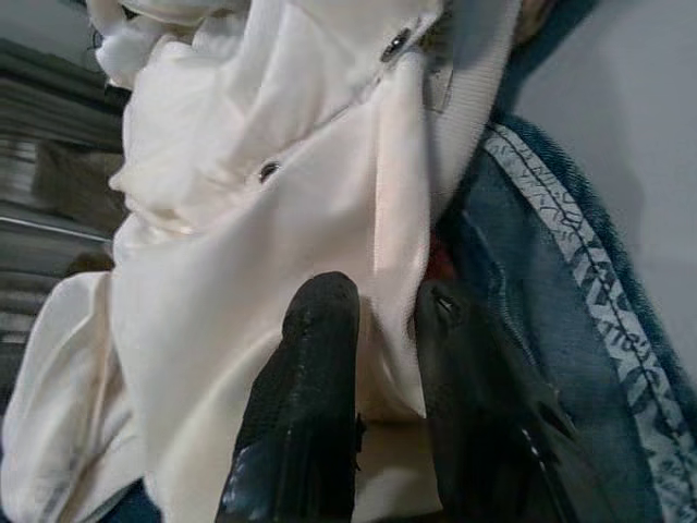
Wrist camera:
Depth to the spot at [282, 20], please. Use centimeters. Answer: 13.4 centimeters
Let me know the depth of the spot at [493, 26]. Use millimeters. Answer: 114 millimeters
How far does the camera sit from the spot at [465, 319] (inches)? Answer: 3.2 inches
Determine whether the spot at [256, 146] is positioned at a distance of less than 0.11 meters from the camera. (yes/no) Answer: no
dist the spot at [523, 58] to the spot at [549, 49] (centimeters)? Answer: 0.7 centimeters
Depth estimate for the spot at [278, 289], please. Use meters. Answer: 0.114 meters
